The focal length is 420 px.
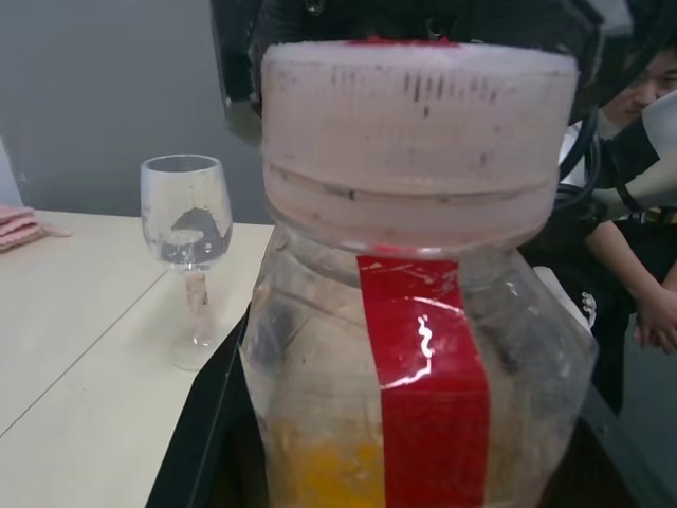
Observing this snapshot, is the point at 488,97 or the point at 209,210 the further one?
the point at 209,210

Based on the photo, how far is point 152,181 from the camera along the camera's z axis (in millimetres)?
284

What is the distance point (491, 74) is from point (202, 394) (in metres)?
0.06

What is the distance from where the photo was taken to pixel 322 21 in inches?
2.83

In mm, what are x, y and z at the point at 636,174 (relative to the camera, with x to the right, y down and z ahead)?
(196, -54, 271)

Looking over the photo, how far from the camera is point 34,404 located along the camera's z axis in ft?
1.03

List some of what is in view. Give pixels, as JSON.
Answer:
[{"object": "wine glass", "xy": [185, 243]}, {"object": "bottle", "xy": [423, 393]}]

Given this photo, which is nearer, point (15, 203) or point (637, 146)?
point (637, 146)

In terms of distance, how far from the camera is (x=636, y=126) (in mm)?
272

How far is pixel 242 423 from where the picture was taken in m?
0.06

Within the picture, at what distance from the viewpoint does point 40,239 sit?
0.58 metres

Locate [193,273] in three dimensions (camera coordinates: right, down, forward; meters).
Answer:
(-0.120, 0.015, 0.341)

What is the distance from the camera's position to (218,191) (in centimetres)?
31.3

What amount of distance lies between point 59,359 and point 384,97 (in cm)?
41.3

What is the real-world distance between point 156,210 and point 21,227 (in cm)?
40.1

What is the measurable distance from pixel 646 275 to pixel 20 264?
3.618 ft

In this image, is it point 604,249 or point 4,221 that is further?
point 604,249

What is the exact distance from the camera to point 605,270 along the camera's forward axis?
89.5 cm
